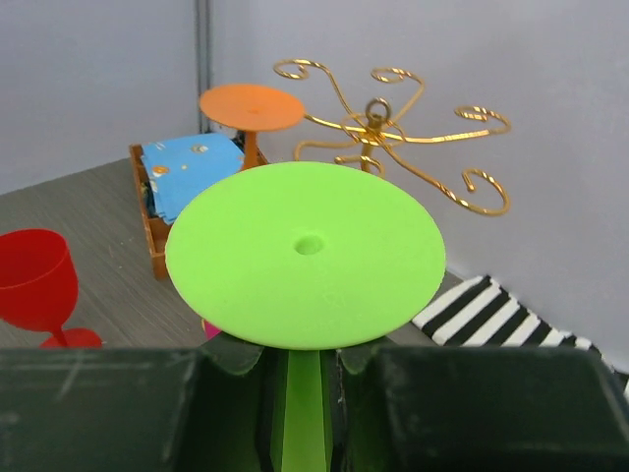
In the real scene, the surface at (581, 331) and the surface at (538, 334) are separated by 85 mm, point to point.
From where the picture was taken, the surface at (467, 154) is about 621 mm away.
The surface at (93, 218) is at a depth of 665 mm.
